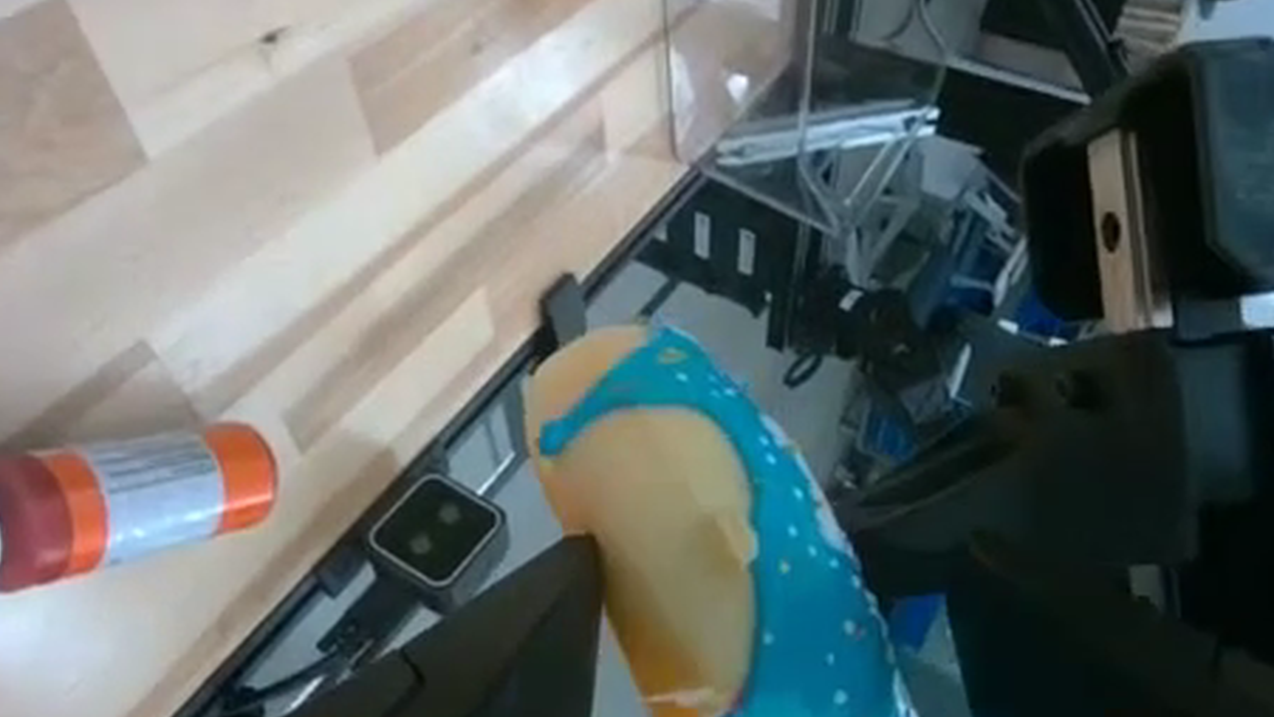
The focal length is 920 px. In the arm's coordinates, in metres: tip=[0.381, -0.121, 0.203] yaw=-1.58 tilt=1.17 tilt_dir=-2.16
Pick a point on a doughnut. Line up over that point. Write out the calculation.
Doughnut: pixel (727, 630)
Going straight down, the gripper lands at: (788, 572)
Offset right in the image ≈ -0.010 m
Offset up in the image ≈ 0.000 m
Image right, in the arm's axes = (cos(yaw), sin(yaw)) = (cos(-1.58), sin(-1.58)) = (-0.009, -1.000)
Image up, in the arm's axes = (-sin(yaw), cos(yaw)) = (1.000, -0.009)
Move = offset right × image right + offset up × image up = -0.010 × (-0.009, -1.000) + 0.000 × (1.000, -0.009) = (0.000, 0.010) m
New position = tip + move = (0.381, -0.121) + (0.000, 0.010) = (0.381, -0.111) m
Distance to move = √(0.000² + 0.010²) = 0.010 m
Lined up before the move (within 0.02 m)? 0.010 < 0.02, so yes
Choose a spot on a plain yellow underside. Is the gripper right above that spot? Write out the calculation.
Plain yellow underside: pixel (673, 551)
Going straight down, the gripper lands at: (788, 572)
Offset right in the image ≈ -0.006 m
Offset up in the image ≈ 0.005 m
Image right, in the arm's axes = (cos(yaw), sin(yaw)) = (cos(-1.58), sin(-1.58)) = (-0.009, -1.000)
Image up, in the arm's axes = (-sin(yaw), cos(yaw)) = (1.000, -0.009)
Move = offset right × image right + offset up × image up = -0.006 × (-0.009, -1.000) + 0.005 × (1.000, -0.009) = (0.005, 0.006) m
New position = tip + move = (0.381, -0.121) + (0.005, 0.006) = (0.386, -0.115) m
Distance to move = √(0.005² + 0.006²) = 0.008 m
Lined up (within 0.02 m)? 0.008 < 0.02, so yes
